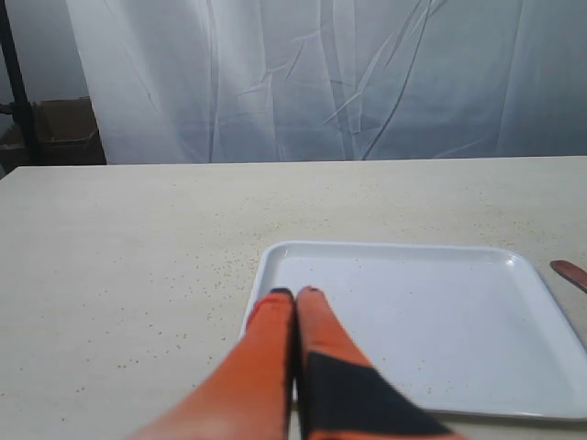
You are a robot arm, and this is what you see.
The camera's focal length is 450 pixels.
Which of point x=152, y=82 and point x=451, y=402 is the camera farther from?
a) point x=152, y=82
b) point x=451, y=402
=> a) point x=152, y=82
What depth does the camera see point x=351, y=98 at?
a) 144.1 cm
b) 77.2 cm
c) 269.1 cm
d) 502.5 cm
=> b) 77.2 cm
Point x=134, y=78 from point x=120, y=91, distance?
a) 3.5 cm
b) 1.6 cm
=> a) 3.5 cm
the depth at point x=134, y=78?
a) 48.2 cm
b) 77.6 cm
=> b) 77.6 cm
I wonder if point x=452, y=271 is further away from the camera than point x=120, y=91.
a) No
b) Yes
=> a) No
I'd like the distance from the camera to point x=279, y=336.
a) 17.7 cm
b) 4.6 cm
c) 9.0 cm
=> c) 9.0 cm
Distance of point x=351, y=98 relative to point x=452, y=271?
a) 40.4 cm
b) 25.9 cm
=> a) 40.4 cm
